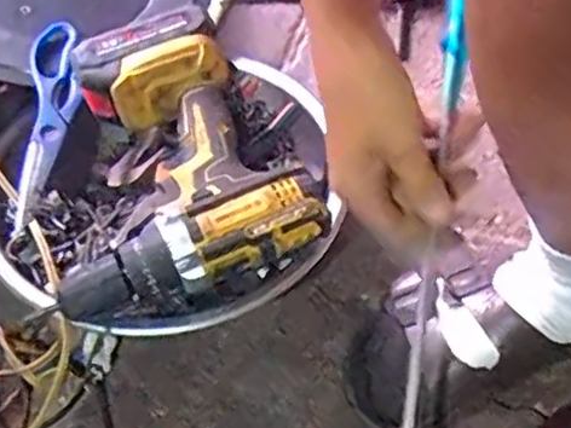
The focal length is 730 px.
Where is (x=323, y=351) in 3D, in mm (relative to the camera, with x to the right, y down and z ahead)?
(30, 107, 571)

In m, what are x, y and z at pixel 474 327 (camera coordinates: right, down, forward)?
(0.139, 0.083, 0.538)

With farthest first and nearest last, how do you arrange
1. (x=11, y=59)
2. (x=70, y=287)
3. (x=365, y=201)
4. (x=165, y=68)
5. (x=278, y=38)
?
(x=278, y=38), (x=11, y=59), (x=165, y=68), (x=70, y=287), (x=365, y=201)

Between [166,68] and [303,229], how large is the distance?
16.8 cm

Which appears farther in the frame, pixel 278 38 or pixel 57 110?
pixel 278 38

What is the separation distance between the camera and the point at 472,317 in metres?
0.542

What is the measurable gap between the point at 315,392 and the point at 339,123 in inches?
9.67

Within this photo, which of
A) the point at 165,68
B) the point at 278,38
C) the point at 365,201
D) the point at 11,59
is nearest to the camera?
the point at 365,201

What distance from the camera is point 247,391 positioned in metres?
0.560

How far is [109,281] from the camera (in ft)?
1.603

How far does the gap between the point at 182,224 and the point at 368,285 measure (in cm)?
19.3

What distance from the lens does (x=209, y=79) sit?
22.59 inches

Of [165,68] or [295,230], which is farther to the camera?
[165,68]

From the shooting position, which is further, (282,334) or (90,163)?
(90,163)

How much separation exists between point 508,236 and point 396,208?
0.910ft

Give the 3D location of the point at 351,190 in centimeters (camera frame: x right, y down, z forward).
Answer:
(3.7, -1.3, 40.8)

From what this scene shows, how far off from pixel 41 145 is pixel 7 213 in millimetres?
60

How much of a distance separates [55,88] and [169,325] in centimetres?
24.5

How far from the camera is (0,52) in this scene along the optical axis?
0.656m

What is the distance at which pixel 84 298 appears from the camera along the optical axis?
0.489 metres

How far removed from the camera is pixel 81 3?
2.260 feet

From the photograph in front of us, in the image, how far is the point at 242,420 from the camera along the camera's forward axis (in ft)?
1.799

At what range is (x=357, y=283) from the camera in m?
0.618
